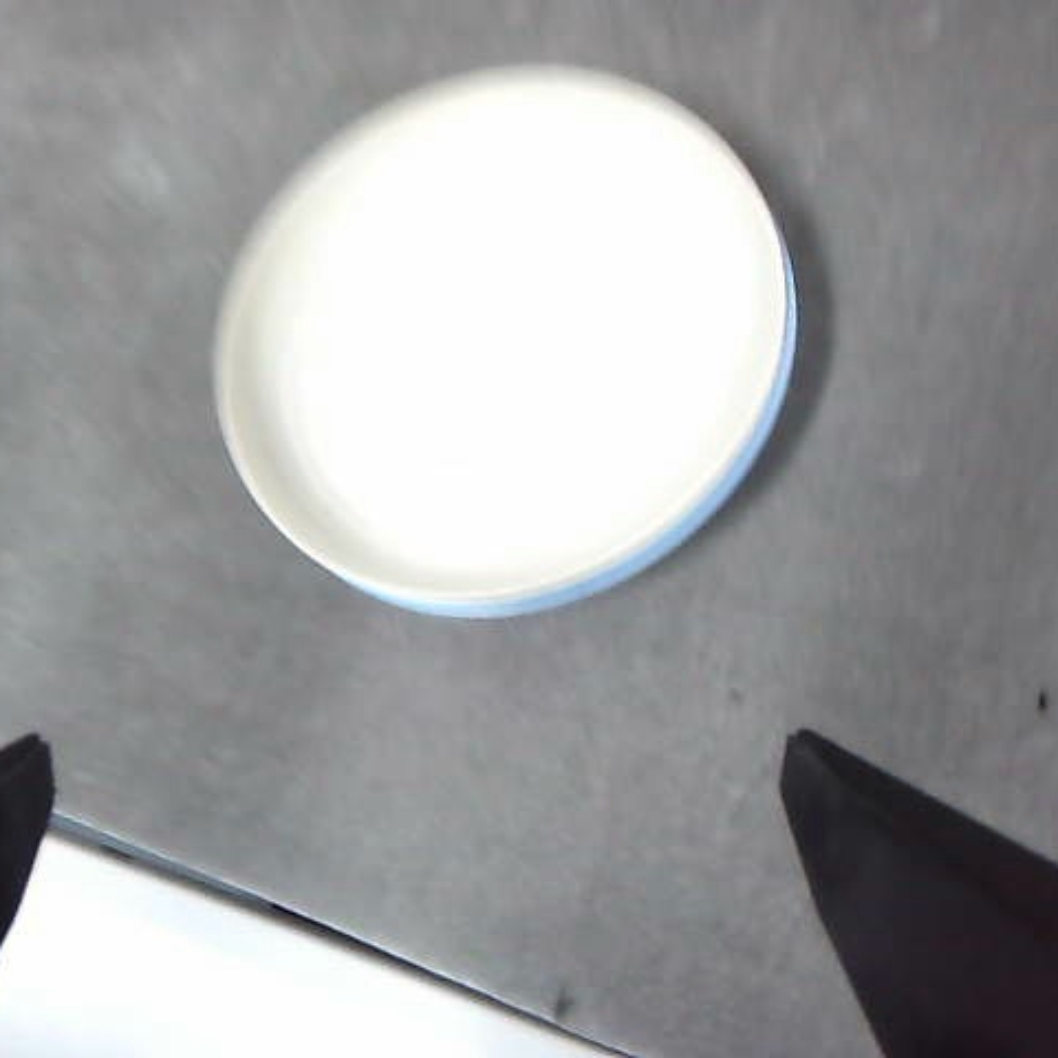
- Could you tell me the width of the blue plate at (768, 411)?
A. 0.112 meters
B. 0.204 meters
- B. 0.204 meters
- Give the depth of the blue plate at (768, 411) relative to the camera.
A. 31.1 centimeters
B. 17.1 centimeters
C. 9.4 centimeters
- A. 31.1 centimeters
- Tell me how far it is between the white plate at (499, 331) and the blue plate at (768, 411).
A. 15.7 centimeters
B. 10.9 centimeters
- B. 10.9 centimeters
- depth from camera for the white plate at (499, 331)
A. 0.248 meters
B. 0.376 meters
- B. 0.376 meters
